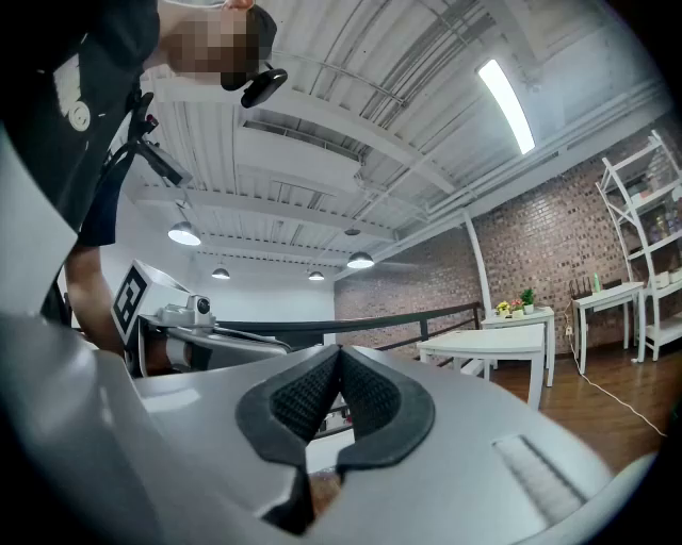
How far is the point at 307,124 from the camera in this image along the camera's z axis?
1500mm

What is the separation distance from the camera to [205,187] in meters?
1.899

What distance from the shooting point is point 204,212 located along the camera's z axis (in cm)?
247.2

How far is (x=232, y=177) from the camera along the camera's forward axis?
6.365 feet

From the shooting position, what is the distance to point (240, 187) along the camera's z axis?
2.183 meters

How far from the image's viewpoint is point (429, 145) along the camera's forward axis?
168.3 cm
